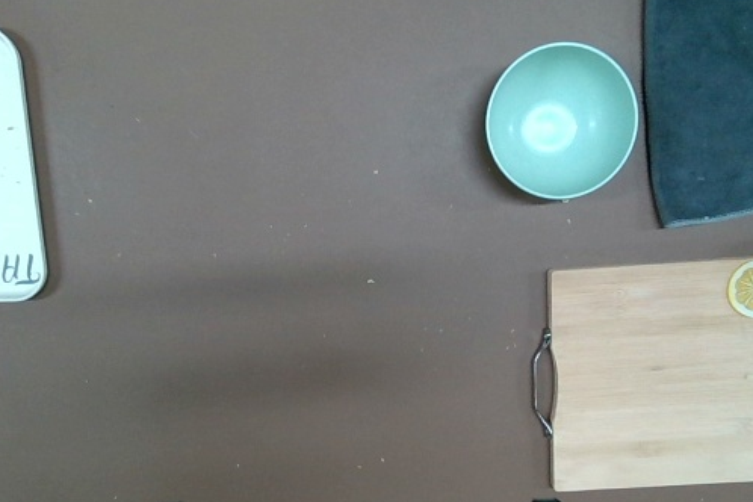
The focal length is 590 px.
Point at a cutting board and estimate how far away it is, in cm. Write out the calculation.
Pixel: (673, 381)
Endpoints: (709, 262), (720, 481)
Size in pixels = √((720 − 709)² + (481 − 262)²) = 219 px
Real size ≈ 23.5 cm
Distance = focal length × real size ÷ size in pixels = 590 × 23.5 ÷ 219 = 63.3 cm
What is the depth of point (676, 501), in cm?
62.6
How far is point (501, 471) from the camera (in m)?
0.627
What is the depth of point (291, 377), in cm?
61.2
